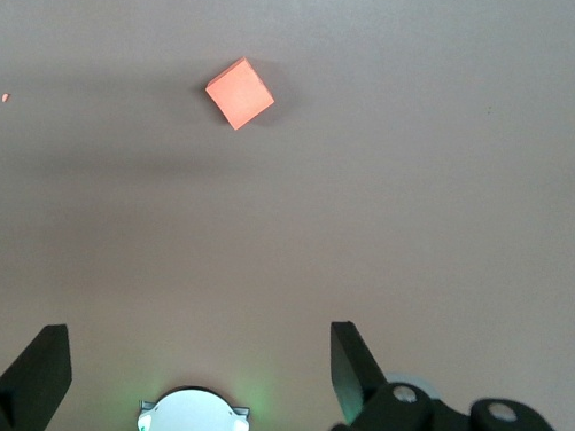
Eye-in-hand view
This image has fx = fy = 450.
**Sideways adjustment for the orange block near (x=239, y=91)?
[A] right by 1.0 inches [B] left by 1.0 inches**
A

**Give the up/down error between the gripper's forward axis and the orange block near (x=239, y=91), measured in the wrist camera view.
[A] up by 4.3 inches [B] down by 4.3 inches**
A

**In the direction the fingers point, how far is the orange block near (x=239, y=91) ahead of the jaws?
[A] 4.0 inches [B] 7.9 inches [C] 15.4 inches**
C

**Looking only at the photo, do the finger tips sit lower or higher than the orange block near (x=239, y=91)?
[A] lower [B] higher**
A

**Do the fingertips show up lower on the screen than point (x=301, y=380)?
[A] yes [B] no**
B

